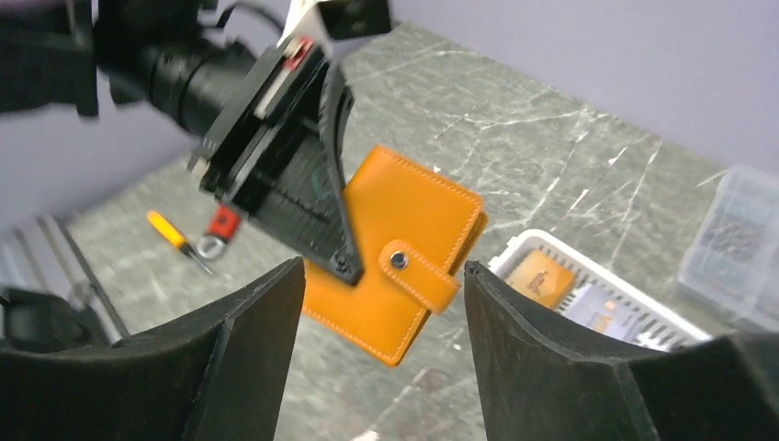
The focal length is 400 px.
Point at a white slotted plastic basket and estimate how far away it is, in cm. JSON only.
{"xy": [669, 333], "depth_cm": 40.6}
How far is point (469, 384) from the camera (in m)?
0.411
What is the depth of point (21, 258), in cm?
53.8
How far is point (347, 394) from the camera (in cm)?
41.4
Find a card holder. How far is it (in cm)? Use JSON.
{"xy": [417, 216], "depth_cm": 22.5}
